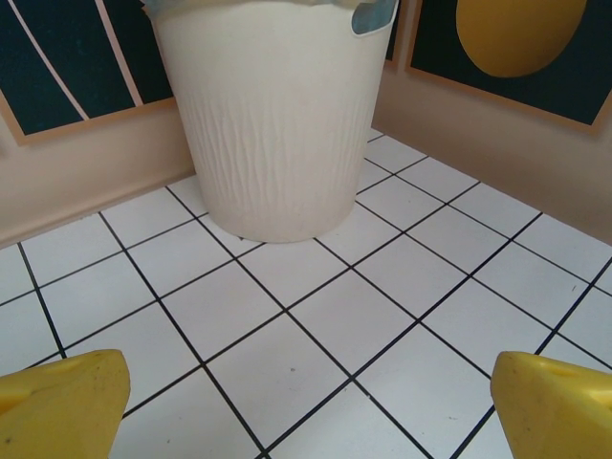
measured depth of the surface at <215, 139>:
41.3 centimeters
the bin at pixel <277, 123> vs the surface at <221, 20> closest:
the surface at <221, 20>
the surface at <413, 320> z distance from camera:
39.9 centimeters
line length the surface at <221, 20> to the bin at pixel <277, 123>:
10.1 centimeters
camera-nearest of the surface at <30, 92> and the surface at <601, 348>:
the surface at <601, 348>
